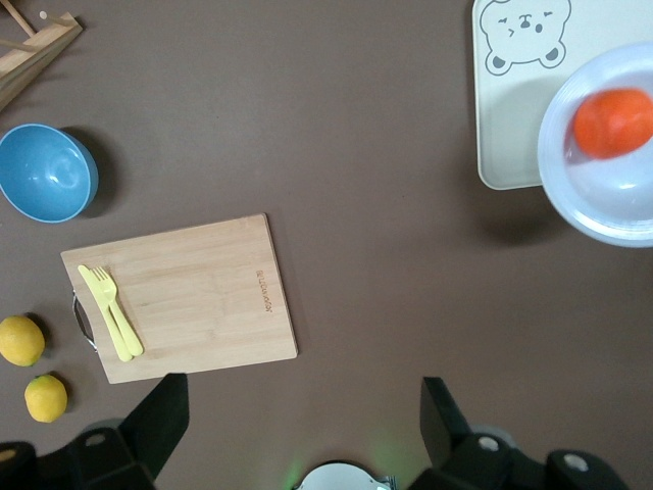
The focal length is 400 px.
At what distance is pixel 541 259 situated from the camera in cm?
59.4

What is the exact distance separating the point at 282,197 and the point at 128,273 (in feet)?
0.893

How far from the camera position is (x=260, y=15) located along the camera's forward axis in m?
0.527

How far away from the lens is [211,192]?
59.2 centimetres

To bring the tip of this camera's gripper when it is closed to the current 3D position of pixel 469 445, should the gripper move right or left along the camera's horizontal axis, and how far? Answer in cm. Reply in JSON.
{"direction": "right", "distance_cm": 4.8}

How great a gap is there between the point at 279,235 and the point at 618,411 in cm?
63.4

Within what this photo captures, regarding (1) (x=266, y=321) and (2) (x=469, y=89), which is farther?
(1) (x=266, y=321)

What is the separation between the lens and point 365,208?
588mm

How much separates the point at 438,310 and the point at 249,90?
0.433 m

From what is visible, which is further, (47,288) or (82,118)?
(47,288)

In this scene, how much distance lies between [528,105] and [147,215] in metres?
0.576

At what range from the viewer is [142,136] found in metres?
0.576

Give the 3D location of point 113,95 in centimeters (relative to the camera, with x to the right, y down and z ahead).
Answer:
(-31.0, -22.1, 56.3)

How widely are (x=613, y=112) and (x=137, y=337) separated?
71.4 centimetres

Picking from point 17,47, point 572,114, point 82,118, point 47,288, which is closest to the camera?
point 572,114

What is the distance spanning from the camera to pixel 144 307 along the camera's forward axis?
63.1 cm

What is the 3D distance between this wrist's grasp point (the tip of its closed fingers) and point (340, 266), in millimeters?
450

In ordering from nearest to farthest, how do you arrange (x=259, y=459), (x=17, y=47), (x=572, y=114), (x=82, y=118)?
1. (x=572, y=114)
2. (x=17, y=47)
3. (x=82, y=118)
4. (x=259, y=459)

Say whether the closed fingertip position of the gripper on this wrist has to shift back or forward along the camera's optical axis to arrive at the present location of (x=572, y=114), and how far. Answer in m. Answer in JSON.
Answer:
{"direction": "forward", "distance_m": 0.273}

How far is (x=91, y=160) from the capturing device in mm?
556

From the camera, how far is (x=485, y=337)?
2.069ft

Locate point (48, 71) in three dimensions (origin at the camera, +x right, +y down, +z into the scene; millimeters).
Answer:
(-401, -253, 559)

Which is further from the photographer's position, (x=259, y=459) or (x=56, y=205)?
(x=259, y=459)

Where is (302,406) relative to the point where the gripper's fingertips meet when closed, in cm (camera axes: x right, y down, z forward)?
(-3.6, 20.9, 51.5)

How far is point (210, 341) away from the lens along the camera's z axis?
25.26 inches

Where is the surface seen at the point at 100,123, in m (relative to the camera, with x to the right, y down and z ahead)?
(-0.335, -0.185, 0.574)

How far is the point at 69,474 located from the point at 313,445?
0.672 m
